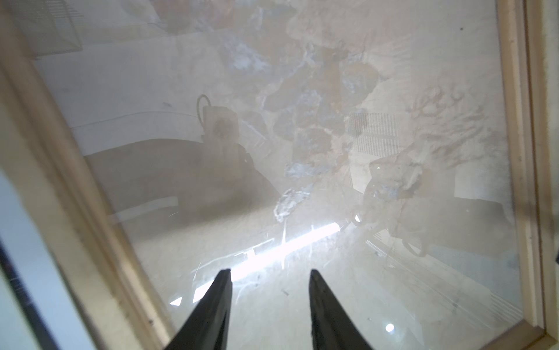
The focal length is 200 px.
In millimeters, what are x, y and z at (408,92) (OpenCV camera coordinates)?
(101, -52, 141)

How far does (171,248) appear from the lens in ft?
0.397

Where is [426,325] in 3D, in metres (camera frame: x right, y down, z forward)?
(0.142, 0.130, 0.175)

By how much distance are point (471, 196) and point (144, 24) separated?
26.4 centimetres

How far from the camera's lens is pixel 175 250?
0.399 feet

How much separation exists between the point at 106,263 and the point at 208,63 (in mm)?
117

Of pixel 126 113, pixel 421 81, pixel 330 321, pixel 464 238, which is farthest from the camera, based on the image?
pixel 464 238

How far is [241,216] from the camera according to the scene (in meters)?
0.127

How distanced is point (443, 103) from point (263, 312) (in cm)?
19.7

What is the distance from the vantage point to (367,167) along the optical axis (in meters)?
0.142

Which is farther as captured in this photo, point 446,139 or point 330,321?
point 446,139

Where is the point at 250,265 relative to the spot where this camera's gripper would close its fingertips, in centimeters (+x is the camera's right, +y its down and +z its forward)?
(-1.1, 1.0, 3.9)

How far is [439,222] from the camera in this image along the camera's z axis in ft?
0.533

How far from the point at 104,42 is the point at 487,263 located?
1.084 feet

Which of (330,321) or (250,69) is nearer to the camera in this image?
(330,321)

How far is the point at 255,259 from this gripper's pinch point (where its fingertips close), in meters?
0.041

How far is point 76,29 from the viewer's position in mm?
98

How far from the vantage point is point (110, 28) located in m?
0.101

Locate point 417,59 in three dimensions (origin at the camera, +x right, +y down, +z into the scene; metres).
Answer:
(0.106, -0.073, 0.139)

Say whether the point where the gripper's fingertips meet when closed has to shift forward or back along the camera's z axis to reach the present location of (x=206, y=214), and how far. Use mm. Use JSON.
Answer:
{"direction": "forward", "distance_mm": 29}

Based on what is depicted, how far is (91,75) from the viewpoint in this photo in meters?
0.102

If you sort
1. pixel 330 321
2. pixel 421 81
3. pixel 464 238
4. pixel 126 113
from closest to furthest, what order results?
pixel 330 321, pixel 126 113, pixel 421 81, pixel 464 238

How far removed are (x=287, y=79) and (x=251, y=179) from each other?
0.206ft

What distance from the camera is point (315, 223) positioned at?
5.48 inches

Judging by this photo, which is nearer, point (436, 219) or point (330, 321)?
point (330, 321)

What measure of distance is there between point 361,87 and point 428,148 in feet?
0.240

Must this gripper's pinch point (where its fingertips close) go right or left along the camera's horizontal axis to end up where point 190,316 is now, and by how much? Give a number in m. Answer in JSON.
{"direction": "left", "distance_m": 0.026}
